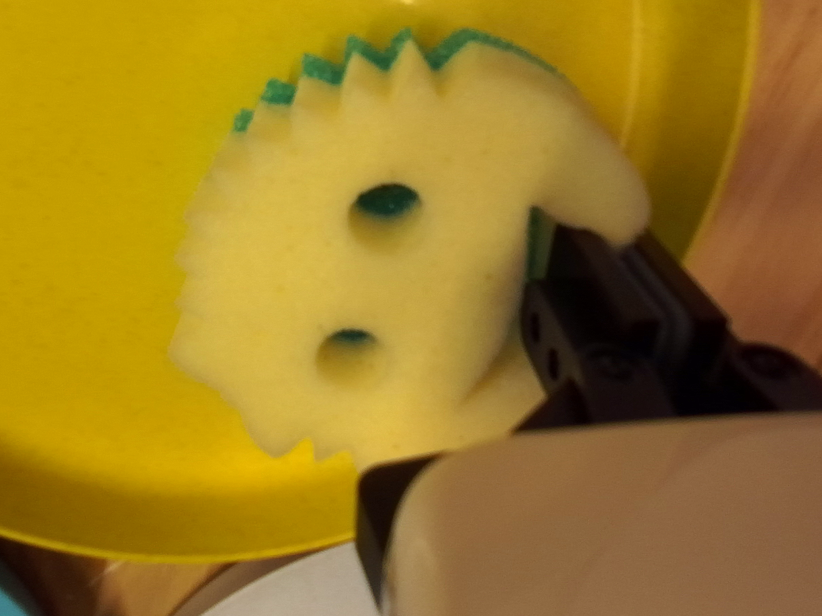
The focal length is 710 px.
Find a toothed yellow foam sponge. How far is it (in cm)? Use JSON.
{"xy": [385, 168], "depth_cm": 13.7}
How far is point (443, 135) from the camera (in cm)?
13.4
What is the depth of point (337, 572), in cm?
25.7
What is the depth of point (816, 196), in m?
0.219
